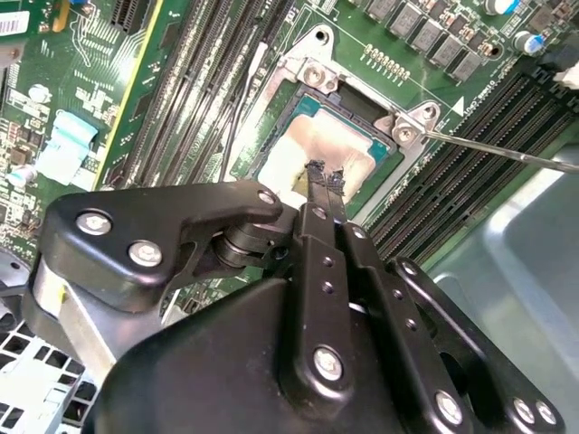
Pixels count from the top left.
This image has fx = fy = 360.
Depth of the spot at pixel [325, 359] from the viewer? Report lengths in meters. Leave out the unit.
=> 0.062
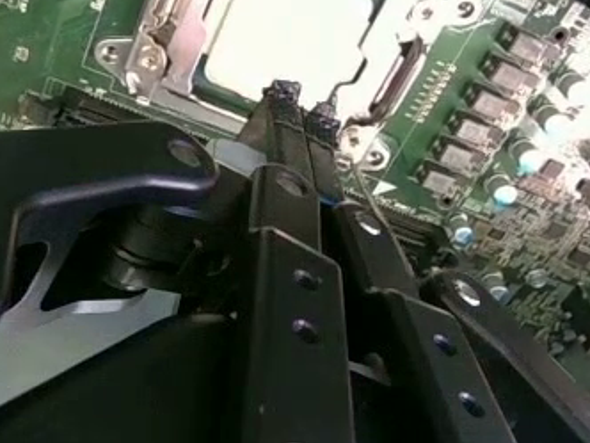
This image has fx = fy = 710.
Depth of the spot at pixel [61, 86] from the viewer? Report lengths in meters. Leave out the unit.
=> 0.218
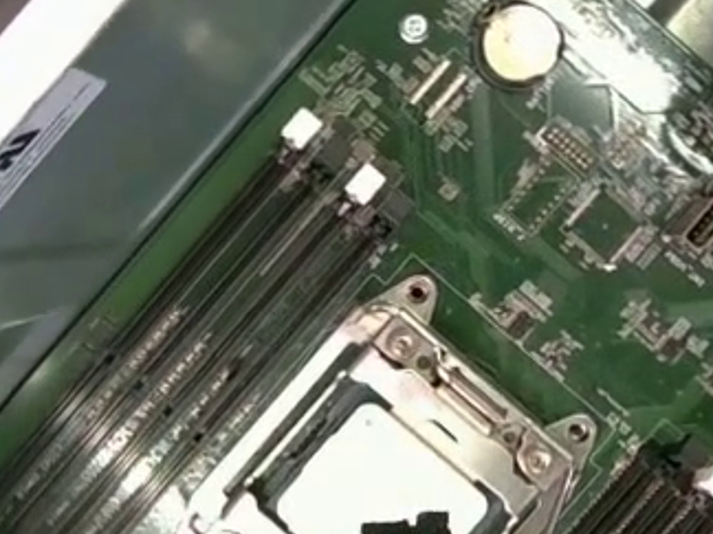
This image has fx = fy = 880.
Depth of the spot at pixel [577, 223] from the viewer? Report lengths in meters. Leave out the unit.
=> 0.230
